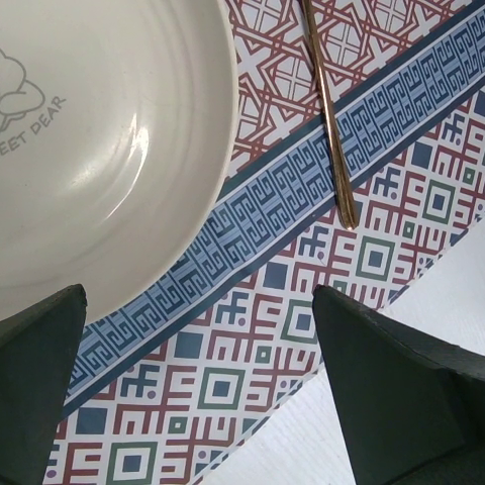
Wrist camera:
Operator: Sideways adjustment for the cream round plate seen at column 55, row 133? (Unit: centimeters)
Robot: 6.3 centimeters left
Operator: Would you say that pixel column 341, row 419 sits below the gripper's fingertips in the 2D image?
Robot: Yes
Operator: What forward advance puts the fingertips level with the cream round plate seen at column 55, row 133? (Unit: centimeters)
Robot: About 6.7 centimeters
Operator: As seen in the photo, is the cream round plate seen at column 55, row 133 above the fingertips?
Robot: Yes
